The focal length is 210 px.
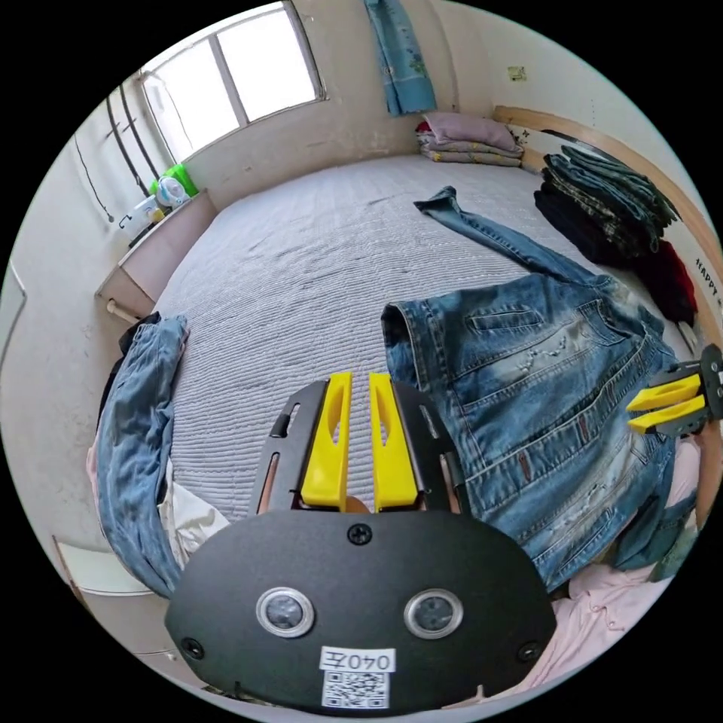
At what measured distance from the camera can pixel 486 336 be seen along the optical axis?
279 mm

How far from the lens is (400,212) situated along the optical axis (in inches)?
22.25

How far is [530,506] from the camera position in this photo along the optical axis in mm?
166

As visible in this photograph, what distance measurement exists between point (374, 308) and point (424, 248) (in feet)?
0.737

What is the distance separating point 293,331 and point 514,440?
388 millimetres

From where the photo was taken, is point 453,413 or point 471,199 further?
point 471,199

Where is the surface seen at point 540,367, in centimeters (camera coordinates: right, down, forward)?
(24.6, 0.0, 23.8)

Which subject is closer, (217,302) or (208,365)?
(208,365)

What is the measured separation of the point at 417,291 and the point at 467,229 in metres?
0.286

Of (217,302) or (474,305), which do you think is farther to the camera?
(217,302)

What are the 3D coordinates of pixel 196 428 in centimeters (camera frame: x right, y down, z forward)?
(-31.7, 11.4, 31.0)

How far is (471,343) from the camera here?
26.9 cm

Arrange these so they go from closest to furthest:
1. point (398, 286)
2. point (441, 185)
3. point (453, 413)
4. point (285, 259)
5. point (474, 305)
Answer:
point (453, 413) < point (474, 305) < point (398, 286) < point (285, 259) < point (441, 185)

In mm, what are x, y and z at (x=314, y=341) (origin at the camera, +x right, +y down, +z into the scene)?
(-89, -46, 357)

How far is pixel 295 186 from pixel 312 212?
0.716m

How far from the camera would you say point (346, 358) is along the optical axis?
327 millimetres

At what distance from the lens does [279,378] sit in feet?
1.085

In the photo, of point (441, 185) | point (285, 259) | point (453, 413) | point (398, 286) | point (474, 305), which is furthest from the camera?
point (441, 185)

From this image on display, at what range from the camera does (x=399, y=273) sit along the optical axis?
0.411 metres

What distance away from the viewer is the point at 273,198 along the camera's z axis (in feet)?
3.175

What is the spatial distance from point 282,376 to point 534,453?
375 millimetres

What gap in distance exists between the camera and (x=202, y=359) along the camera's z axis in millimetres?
397

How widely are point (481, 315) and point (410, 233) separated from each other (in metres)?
0.340
